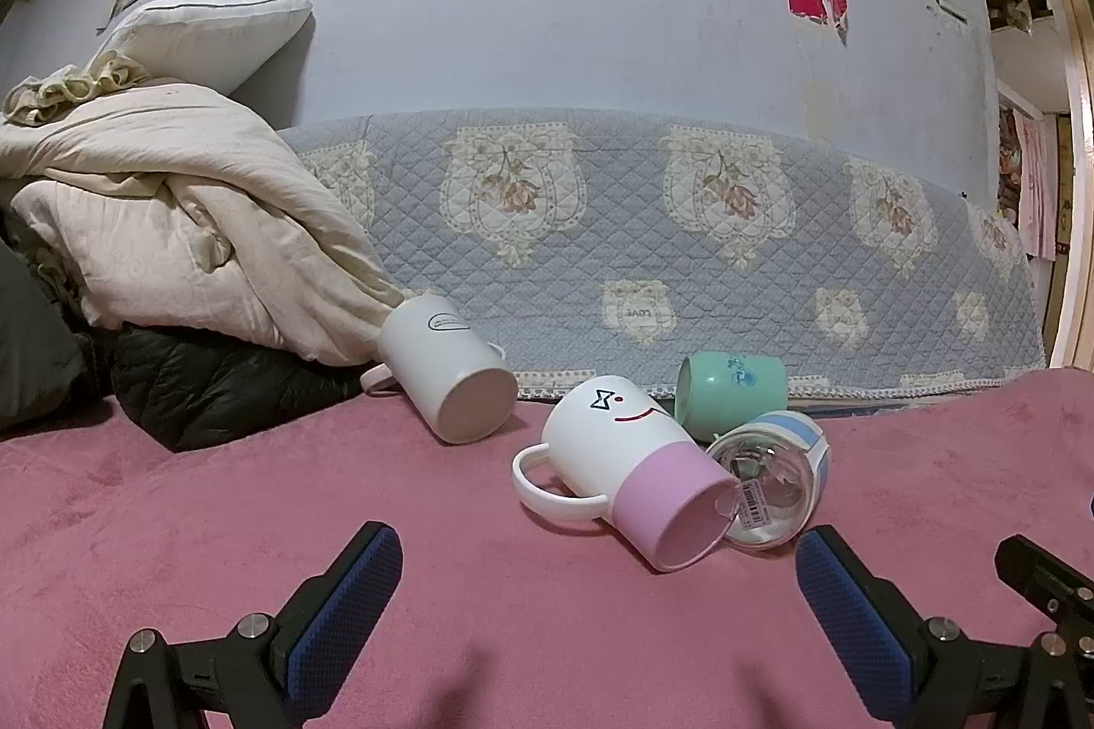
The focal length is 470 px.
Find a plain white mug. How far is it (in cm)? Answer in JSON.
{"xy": [455, 378], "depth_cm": 32.1}
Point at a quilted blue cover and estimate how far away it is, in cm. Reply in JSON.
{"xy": [599, 241], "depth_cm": 57.5}
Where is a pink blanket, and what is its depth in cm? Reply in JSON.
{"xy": [544, 701], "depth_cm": 15.0}
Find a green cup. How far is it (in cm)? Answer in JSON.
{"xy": [721, 388], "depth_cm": 39.4}
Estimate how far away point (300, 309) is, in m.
0.349
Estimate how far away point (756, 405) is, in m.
0.387
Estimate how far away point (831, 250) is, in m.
0.589
